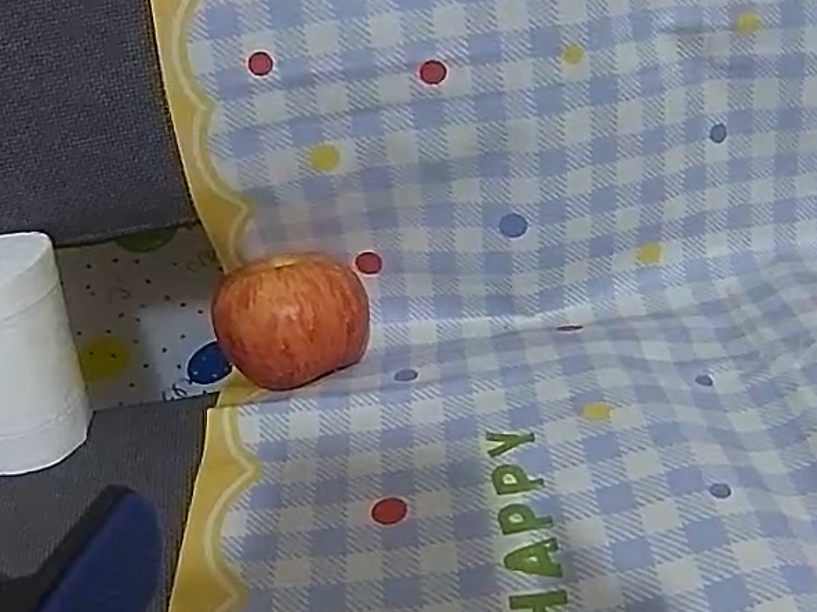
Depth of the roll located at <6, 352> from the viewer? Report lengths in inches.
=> I'd estimate 13.8 in.
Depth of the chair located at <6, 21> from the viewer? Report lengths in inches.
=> I'd estimate 13.9 in.
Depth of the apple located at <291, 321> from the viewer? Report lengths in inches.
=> I'd estimate 16.2 in.
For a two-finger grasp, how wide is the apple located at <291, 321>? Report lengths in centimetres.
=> 8.1 cm or so.
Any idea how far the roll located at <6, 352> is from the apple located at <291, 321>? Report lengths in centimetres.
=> Estimated: 14.3 cm.
